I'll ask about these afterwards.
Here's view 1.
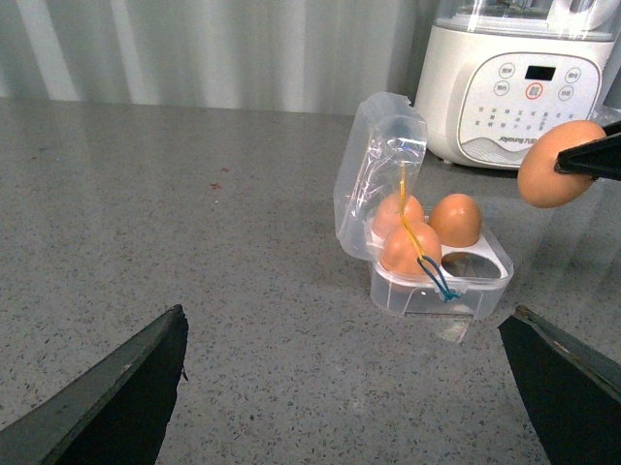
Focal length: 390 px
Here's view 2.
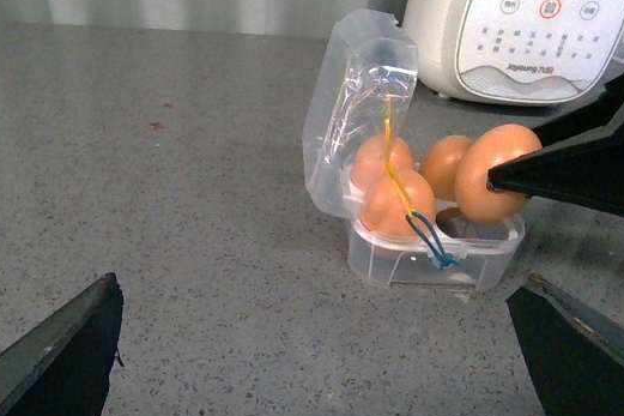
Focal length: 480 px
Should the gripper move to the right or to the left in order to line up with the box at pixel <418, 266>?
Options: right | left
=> right
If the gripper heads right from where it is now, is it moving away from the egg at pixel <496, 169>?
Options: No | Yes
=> No
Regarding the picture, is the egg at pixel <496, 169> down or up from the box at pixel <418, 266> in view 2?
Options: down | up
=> up
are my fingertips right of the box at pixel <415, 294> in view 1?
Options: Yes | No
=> No
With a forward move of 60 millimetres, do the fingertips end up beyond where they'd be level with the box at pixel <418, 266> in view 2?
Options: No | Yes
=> No
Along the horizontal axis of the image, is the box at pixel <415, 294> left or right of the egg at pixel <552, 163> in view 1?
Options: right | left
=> left
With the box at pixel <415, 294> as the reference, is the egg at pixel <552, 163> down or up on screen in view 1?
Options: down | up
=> up
